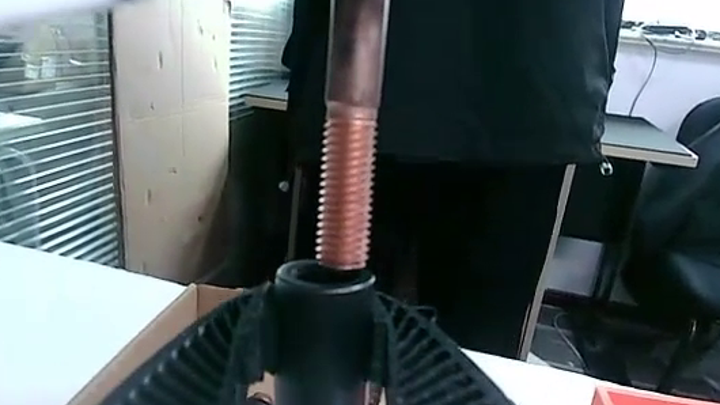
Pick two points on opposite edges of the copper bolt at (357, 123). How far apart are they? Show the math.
Physical size ≈ 1.0 cm
Opposite edges: (326, 121), (376, 125)
Apparent size = √((376 − 326)² + (125 − 121)²) = 50 px
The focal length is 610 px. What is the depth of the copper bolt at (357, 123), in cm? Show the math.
Depth = focal length × physical size ÷ apparent size = 610 × 1.0 ÷ 50 = 12.2 cm
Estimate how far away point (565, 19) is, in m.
0.735
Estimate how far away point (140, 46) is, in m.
1.130
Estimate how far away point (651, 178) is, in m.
1.608
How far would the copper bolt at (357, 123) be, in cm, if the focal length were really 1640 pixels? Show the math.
Depth = focal length × physical size ÷ apparent size = 1640 × 1.0 ÷ 50 = 32.8 cm
